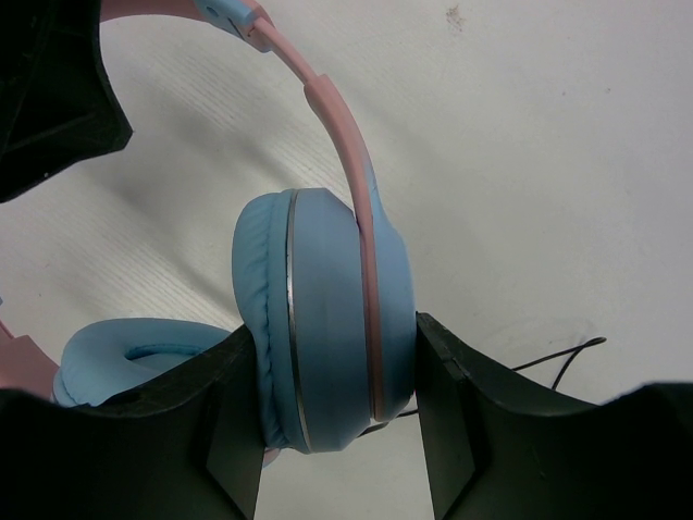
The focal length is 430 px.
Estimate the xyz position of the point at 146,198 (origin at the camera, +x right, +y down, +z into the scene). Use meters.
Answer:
(-0.147, -0.045, 0.312)

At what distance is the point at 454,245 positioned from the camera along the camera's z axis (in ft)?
1.12

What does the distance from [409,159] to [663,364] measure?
11.21 inches

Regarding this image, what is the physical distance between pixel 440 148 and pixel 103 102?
24.3 centimetres

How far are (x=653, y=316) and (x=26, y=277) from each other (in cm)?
50.0

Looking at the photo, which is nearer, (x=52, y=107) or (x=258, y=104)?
(x=52, y=107)

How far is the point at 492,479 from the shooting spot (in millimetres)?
63

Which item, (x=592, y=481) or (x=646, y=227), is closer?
(x=592, y=481)

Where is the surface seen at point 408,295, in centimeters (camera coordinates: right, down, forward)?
(1.8, 1.0, 12.6)

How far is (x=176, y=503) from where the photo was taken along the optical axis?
0.07m

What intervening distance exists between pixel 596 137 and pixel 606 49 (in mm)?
72

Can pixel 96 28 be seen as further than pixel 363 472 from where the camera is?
No

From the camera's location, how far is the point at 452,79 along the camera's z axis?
0.33 m

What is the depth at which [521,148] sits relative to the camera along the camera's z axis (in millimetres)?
344

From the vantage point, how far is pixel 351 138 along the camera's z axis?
0.458ft

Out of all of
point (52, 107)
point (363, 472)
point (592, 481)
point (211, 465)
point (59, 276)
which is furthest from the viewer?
point (363, 472)

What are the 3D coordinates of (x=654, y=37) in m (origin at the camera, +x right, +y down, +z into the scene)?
(0.254, -0.184, 0.351)

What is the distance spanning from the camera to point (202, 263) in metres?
0.32

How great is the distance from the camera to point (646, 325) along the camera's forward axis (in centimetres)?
36.6

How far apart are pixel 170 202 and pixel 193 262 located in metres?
0.05

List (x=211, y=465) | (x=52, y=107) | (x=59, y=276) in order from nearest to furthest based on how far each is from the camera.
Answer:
(x=211, y=465) → (x=52, y=107) → (x=59, y=276)

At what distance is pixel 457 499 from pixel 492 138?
31.0 centimetres

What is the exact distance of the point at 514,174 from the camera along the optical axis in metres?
0.34
